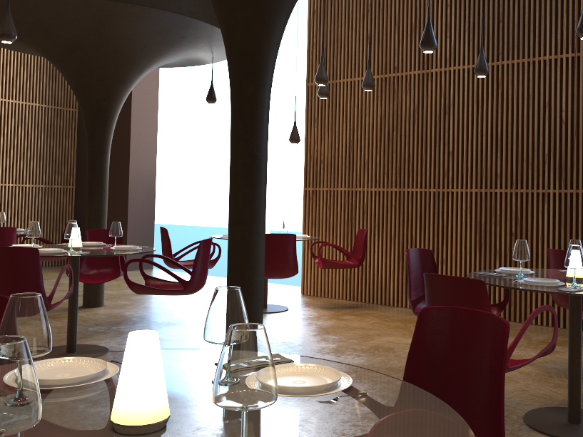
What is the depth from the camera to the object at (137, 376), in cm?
159.0
